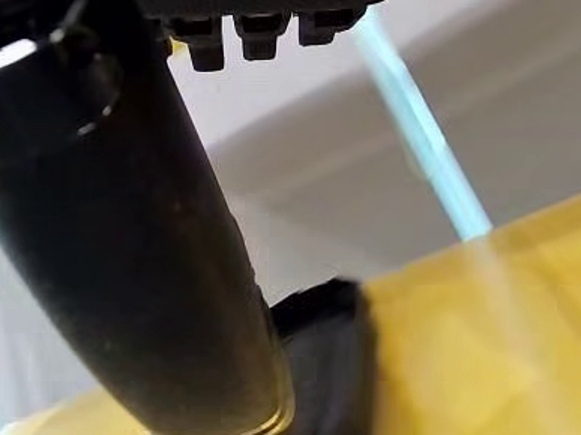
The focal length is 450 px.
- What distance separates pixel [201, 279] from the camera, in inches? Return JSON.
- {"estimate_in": 2.6}
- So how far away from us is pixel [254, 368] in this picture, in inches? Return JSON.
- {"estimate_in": 3.1}
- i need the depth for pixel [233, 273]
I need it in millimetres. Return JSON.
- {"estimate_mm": 72}
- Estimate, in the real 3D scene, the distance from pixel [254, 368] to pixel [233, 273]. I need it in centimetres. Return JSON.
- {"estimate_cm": 1.9}
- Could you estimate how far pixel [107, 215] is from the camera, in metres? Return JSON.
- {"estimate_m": 0.055}
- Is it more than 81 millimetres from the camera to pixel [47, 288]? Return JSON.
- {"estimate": false}
